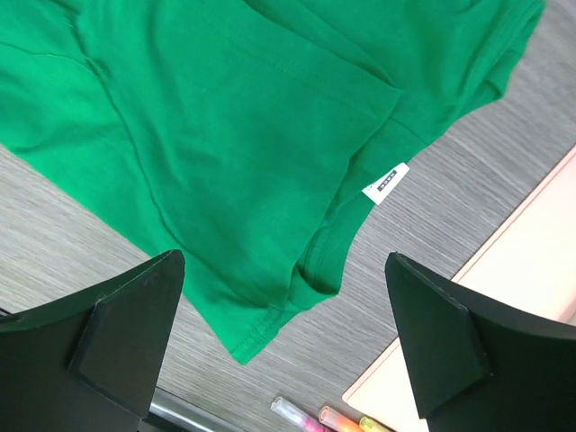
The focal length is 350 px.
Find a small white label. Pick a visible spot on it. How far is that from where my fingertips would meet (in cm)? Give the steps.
Where the fingertips would meet: at (282, 258), depth ≈ 14.9 cm
Small white label: at (385, 183), depth ≈ 22.7 cm
Ahead = object depth − fingertip depth = 22.7 − 14.9 = 7.8 cm
Right of the fingertips ≈ 6.5 cm
Down from the fingertips ≈ -3.9 cm
Straight-line distance = √(ahead² + right² + down²) = √(7.8² + 6.5² + (-3.9)²) = 10.9 cm
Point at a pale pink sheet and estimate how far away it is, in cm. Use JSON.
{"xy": [531, 261], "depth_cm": 24.3}
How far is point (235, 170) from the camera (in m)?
0.219
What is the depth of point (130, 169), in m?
0.214
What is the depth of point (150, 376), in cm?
11.6
